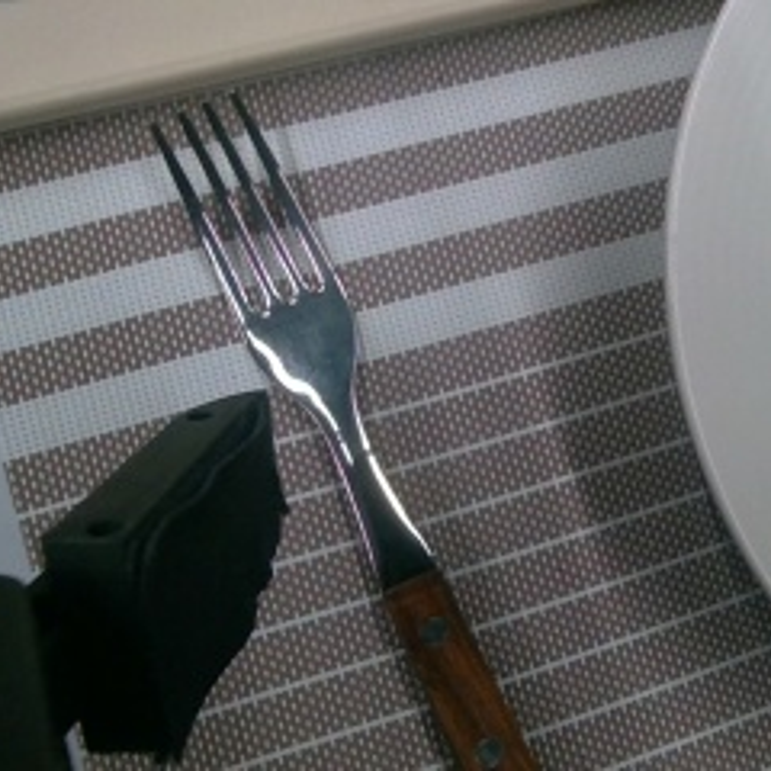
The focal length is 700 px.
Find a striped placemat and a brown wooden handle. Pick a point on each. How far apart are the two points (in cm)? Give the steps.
Striped placemat: at (477, 146), depth ≈ 16.2 cm
Brown wooden handle: at (477, 721), depth ≈ 14.5 cm
Difference across the image ≈ 12.6 cm
Depth difference = 16.2 - 14.5 = 1.7 cm
Straight-line distance = sqrt(difference across the image^2 + depth difference^2) = sqrt(12.6^2 + 1.7^2) = 12.7 cm
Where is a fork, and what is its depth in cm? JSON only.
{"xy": [287, 306], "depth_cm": 15.4}
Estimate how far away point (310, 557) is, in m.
0.153
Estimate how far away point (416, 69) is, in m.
0.162
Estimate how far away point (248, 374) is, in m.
0.154
